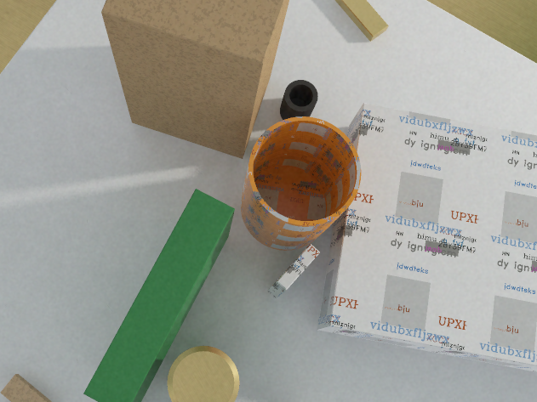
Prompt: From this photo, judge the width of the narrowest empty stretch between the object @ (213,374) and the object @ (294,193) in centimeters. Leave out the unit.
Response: 10.8

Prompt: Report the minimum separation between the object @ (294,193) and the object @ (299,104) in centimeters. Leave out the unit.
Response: 3.9

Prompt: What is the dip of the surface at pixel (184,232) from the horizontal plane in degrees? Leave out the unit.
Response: 0

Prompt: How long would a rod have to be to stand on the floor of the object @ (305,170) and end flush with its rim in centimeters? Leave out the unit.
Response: 13.2

